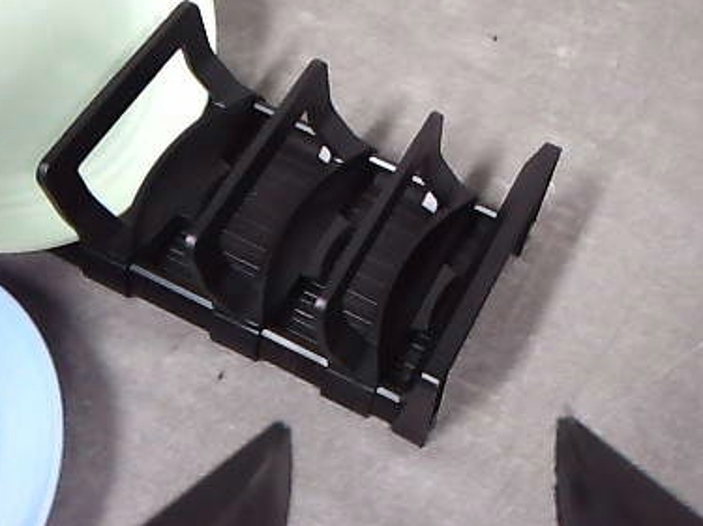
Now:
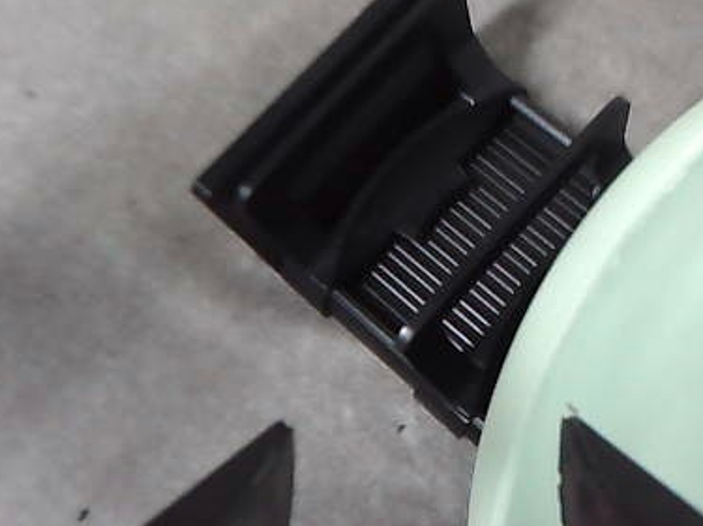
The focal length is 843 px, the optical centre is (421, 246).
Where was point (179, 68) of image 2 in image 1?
out of view
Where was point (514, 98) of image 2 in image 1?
out of view
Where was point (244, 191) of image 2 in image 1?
out of view
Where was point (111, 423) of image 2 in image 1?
out of view
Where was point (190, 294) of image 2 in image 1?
out of view
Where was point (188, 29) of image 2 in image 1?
out of view
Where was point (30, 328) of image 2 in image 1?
out of view
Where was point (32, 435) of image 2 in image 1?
out of view
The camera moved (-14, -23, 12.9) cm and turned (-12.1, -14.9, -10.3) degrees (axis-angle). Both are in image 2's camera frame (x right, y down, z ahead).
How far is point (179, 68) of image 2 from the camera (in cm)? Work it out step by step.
In image 1: out of view, so can't triangulate
Estimated depth ≈ 35.5 cm
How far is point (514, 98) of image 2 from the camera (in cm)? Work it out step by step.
In image 1: out of view, so can't triangulate
Estimated depth ≈ 31.7 cm
